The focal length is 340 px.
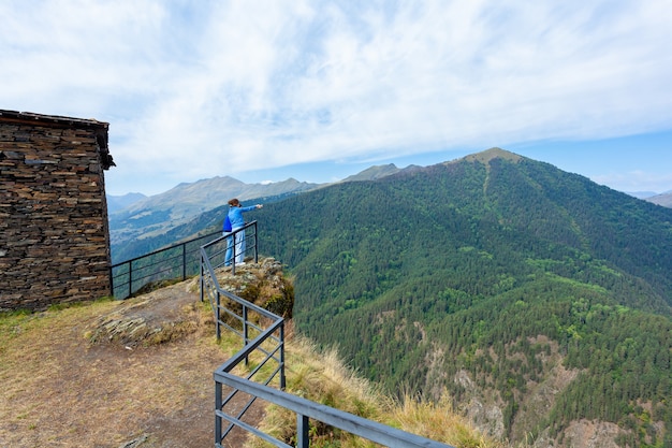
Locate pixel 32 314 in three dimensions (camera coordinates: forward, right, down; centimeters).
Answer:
(996, -894, 266)

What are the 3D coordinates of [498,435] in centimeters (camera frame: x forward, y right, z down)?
(527, 254, 330)

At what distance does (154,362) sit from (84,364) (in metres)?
1.38

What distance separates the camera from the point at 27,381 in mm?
6055

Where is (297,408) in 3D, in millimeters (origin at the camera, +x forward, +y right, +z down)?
(2543, -287, 1390)

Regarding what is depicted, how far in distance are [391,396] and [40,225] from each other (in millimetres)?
11332

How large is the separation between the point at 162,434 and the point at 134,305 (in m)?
5.59

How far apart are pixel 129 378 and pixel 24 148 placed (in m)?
8.66

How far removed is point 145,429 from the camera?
466 cm

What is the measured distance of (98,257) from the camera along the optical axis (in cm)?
1100

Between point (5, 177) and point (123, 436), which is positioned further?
point (5, 177)

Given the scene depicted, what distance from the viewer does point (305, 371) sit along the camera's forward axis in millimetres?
6137

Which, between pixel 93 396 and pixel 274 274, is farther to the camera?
pixel 274 274

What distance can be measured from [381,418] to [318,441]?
1.46 metres

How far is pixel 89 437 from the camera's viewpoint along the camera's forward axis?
4.55 m

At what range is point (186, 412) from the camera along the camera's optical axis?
5051 mm

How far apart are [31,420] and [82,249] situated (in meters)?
7.22

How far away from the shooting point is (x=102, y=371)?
21.0 feet

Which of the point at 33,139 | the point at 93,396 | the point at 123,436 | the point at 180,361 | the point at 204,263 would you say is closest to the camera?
the point at 123,436

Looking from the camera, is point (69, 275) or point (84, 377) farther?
point (69, 275)

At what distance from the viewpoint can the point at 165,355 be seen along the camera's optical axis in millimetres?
6977

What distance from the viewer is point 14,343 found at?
7820 mm

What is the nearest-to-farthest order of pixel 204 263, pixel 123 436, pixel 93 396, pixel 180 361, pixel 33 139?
pixel 123 436 < pixel 93 396 < pixel 180 361 < pixel 204 263 < pixel 33 139
